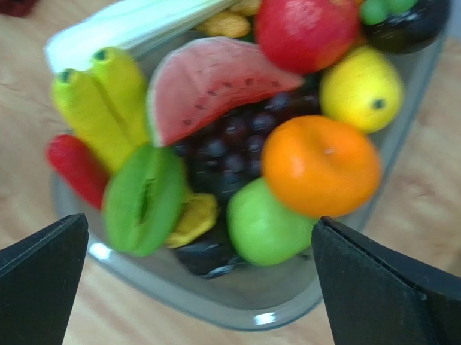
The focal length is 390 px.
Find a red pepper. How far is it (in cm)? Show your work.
Position in the image: (73, 161)
Endpoints: (67, 183), (95, 158)
Size in pixels = √((95 - 67)² + (183 - 158)²) = 38 px
Real size ≈ 3.0 cm
Depth = focal length × real size / size in pixels = 390 × 3.0 / 38 = 30.8 cm
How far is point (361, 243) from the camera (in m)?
0.11
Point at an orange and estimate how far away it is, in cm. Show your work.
Position in the image: (321, 164)
Endpoints: (263, 149), (377, 186)
Size in pixels = √((377 - 263)² + (186 - 149)²) = 120 px
Real size ≈ 8.2 cm
Depth = focal length × real size / size in pixels = 390 × 8.2 / 120 = 26.6 cm
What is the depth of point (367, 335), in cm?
9.9
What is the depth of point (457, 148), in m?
0.37
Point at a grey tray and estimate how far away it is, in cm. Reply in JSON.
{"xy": [257, 299], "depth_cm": 31.6}
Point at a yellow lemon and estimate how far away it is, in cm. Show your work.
Position in the image: (361, 84)
Endpoints: (336, 65), (388, 123)
Size in pixels = √((388 - 336)² + (123 - 65)²) = 78 px
Real size ≈ 6.3 cm
Depth = focal length × real size / size in pixels = 390 × 6.3 / 78 = 31.5 cm
